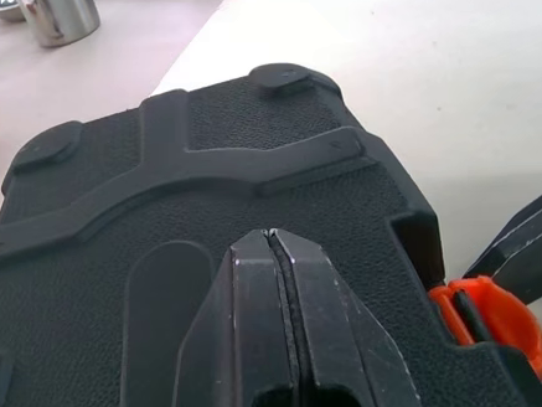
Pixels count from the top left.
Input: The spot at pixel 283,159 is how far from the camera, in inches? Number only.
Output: 5.8
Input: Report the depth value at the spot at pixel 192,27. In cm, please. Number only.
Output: 43.9
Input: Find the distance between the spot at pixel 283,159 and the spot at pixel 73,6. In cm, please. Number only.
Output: 41.0
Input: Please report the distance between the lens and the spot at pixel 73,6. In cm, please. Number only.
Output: 46.2
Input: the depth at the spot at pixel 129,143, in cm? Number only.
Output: 17.6
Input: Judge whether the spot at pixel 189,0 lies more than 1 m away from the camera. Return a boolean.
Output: False
